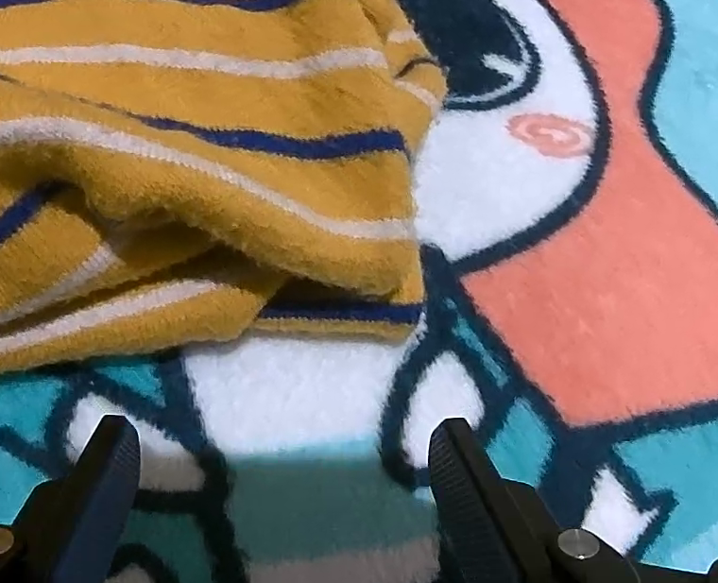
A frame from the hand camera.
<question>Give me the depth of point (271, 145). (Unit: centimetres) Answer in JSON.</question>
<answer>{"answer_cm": 13.1}</answer>
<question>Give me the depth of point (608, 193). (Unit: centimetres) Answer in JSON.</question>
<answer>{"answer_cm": 20.6}</answer>
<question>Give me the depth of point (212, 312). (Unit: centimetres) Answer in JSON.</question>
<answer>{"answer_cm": 13.7}</answer>
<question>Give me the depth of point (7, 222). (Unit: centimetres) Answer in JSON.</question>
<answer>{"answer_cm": 10.1}</answer>
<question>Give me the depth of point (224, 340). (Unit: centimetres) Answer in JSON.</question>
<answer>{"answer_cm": 15.5}</answer>
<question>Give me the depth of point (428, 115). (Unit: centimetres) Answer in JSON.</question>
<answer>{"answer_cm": 15.6}</answer>
